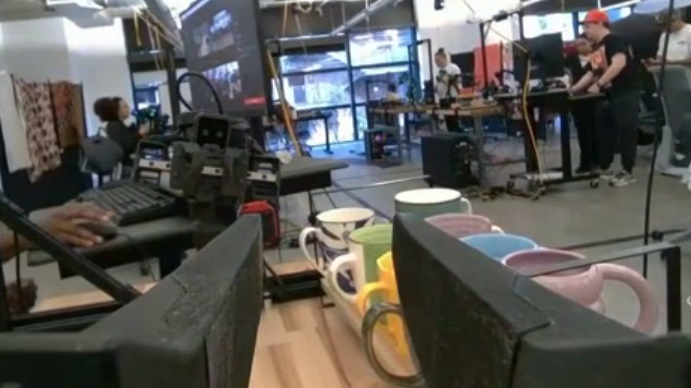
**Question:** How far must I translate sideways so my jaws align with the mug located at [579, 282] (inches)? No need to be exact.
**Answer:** 9 in right

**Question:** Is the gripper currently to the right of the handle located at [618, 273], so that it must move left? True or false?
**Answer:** false

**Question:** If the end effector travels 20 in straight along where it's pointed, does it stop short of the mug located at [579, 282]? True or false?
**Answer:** false

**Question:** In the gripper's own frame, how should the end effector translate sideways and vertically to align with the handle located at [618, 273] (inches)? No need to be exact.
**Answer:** 11 in right; 8 in down

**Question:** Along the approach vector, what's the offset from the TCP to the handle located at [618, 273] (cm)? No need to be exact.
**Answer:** approximately 26 cm

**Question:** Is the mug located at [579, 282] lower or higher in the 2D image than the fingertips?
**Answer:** lower

